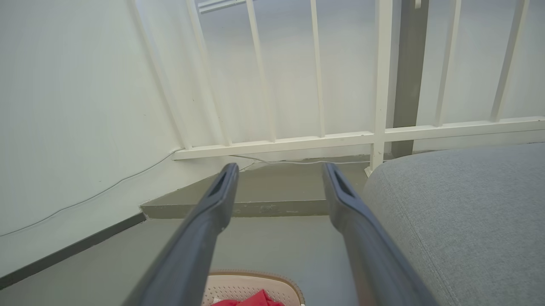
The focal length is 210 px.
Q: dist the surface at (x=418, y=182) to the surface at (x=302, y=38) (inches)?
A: About 30.1 inches, straight-line.
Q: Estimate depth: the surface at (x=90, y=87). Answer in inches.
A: 28.2 inches or so.
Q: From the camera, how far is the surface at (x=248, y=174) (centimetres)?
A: 103.3 centimetres, roughly.
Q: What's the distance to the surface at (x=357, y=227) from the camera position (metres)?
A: 0.072 metres from the camera.
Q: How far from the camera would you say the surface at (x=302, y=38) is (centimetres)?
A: 88.1 centimetres or so.
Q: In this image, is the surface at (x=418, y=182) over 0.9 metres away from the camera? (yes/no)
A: No.
